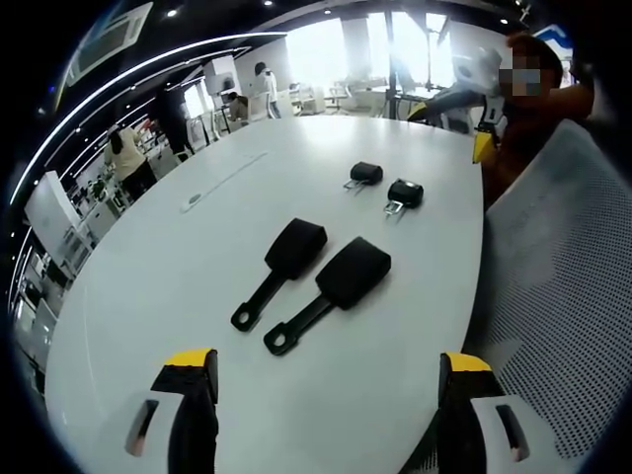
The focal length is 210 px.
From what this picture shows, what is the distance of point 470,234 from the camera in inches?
9.79

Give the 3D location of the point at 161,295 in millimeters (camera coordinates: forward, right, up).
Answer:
(230, -237, -63)

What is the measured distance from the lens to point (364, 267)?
0.677 feet

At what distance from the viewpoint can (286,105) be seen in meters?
2.79

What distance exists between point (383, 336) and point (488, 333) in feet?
0.38

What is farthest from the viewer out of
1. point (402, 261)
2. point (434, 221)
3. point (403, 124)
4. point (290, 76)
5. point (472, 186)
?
point (290, 76)

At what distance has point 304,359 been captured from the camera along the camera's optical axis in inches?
7.01

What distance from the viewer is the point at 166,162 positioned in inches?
65.05

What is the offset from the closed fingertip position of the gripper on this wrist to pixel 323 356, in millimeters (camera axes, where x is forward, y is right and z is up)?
(63, -6, -39)

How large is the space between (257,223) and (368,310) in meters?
0.21

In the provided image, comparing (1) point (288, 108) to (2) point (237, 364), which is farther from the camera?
(1) point (288, 108)

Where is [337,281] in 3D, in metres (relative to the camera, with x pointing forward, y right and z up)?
(0.201, 0.011, -0.029)

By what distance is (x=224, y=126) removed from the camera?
2.21 meters

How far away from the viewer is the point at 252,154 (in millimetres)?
535

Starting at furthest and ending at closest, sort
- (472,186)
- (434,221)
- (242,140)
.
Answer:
(242,140) > (472,186) > (434,221)

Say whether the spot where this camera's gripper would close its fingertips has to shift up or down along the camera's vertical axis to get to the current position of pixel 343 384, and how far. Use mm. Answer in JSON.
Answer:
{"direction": "down", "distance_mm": 59}

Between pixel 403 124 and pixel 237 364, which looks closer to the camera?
pixel 237 364

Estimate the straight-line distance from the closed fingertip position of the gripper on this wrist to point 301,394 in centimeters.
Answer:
8.3

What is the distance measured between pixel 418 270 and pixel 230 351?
0.743 ft

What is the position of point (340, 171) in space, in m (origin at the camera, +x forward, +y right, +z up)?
(0.389, 0.028, 0.159)

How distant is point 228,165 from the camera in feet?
1.69

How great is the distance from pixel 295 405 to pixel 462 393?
14.8cm

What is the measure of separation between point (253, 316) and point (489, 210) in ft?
1.24

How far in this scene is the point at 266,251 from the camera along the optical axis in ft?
0.90

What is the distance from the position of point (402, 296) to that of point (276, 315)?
0.440 feet

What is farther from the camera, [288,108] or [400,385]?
[288,108]

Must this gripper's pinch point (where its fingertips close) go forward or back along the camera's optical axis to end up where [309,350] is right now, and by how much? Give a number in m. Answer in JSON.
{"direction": "forward", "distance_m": 0.069}
